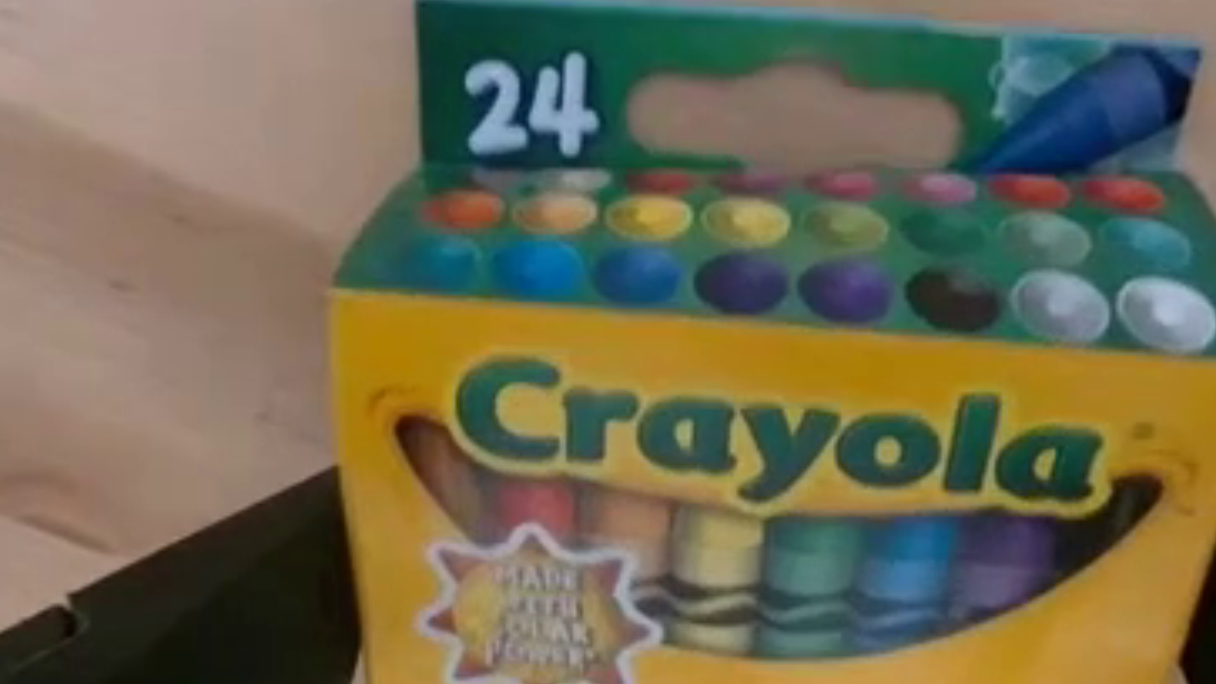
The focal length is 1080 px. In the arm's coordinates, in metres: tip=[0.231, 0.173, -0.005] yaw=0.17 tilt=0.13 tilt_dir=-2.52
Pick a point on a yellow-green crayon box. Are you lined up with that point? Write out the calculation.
Yellow-green crayon box: pixel (798, 554)
Going straight down, the gripper lands at: (798, 500)
Offset right in the picture ~ 0.000 m
Offset up in the picture ~ 0.006 m, ignoring height (the point only appears below the landing spot because of the viewpoint)
Picture right, in the arm's axes = (cos(yaw), sin(yaw)) = (cos(0.17), sin(0.17)) = (0.986, 0.169)
Picture up, in the arm's axes = (-sin(yaw), cos(yaw)) = (-0.169, 0.986)
Move = offset right * picture right + offset up * picture up = 0.000 * (0.986, 0.169) + 0.006 * (-0.169, 0.986) = (-0.001, 0.006) m
Goal = tip + move = (0.231, 0.173) + (-0.001, 0.006) = (0.230, 0.179) m
Length of the move = sqrt((-0.001)**2 + 0.006**2) = 0.006 m
Lined up (within 0.02 m)? 0.006 < 0.02, so yes
